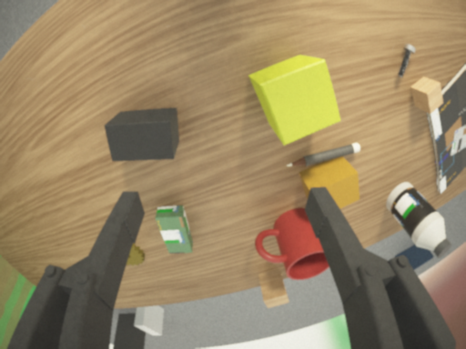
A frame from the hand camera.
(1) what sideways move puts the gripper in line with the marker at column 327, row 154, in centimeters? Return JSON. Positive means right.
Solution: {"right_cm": 12.2}
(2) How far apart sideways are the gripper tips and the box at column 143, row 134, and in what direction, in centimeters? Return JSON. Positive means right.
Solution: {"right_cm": -7.0}
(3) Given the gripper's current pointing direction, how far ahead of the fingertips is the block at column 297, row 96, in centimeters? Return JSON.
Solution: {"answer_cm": 9.1}
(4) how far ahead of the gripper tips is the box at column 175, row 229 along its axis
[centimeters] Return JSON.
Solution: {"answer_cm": 11.6}
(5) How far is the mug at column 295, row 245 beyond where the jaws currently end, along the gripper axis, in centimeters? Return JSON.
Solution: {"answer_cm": 8.4}
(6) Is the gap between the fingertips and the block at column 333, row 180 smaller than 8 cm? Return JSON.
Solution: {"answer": false}
